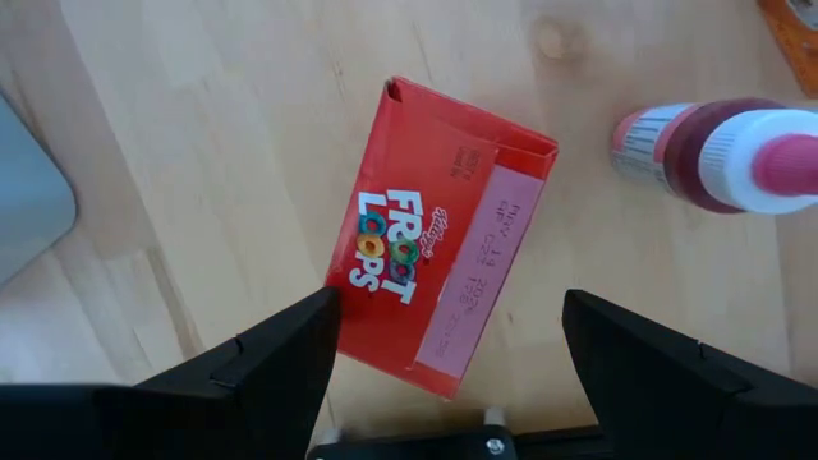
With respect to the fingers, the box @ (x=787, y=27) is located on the right.
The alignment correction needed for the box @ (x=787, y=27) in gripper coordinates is 14.0 cm right and 7.7 cm up.
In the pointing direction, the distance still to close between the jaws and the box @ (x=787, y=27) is 8.7 cm.
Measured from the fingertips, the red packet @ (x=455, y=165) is 3.8 cm away.
